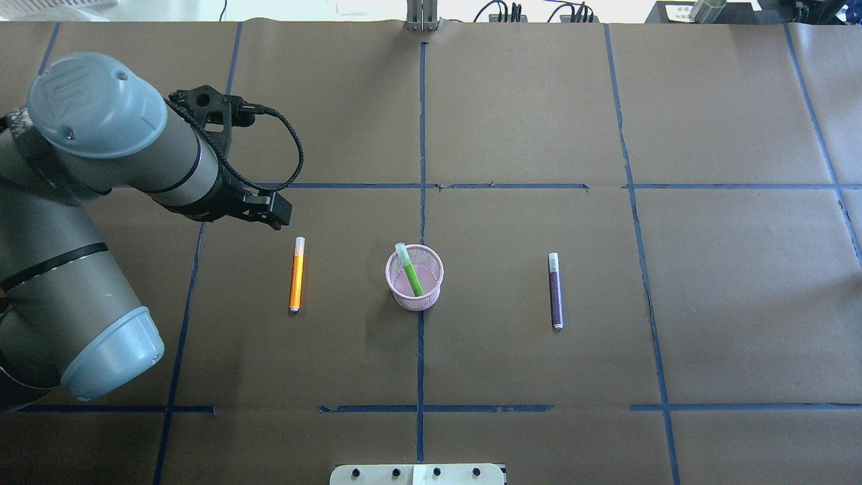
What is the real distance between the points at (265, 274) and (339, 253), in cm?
13.2
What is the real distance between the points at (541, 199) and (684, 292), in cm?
29.8
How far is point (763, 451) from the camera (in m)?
0.736
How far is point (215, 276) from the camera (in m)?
0.829
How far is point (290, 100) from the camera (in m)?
0.967
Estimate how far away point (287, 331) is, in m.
0.796
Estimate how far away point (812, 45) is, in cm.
102.7
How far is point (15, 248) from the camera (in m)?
0.344
